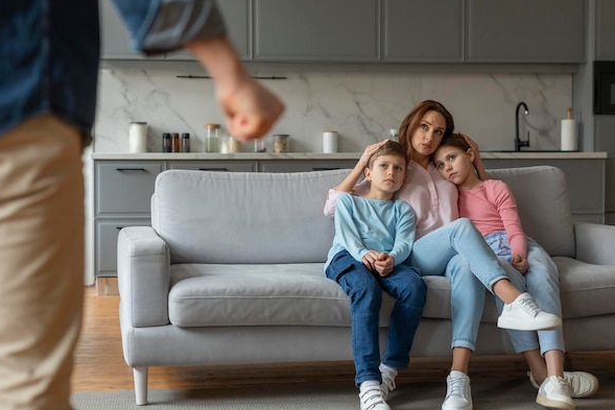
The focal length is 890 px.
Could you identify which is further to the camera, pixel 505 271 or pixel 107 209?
pixel 107 209

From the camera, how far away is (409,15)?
5.57 meters

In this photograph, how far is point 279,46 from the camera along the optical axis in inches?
216

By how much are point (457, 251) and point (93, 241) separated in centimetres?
305

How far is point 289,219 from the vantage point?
3.36m

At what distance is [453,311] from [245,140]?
2.03 meters

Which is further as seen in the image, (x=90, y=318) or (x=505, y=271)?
(x=90, y=318)

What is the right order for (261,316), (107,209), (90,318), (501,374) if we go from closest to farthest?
(261,316)
(501,374)
(90,318)
(107,209)

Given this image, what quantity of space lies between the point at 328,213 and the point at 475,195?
22.0 inches

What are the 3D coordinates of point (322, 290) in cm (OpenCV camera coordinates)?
(5, 27, 280)

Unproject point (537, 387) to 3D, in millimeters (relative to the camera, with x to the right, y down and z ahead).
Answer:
(761, 606, 2960)

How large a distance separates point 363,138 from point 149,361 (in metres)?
3.38

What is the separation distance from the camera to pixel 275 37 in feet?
18.0

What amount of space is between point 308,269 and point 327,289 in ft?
1.20

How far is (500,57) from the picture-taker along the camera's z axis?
18.5ft

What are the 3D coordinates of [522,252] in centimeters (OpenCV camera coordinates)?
(75, 17, 311)

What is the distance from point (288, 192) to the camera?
3409mm

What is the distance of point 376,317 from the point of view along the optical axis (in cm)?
274

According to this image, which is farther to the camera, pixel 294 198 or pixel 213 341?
pixel 294 198

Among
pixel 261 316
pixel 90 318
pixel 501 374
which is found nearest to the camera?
pixel 261 316

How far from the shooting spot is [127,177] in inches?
207

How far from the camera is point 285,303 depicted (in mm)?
2771

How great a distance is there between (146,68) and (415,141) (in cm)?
276
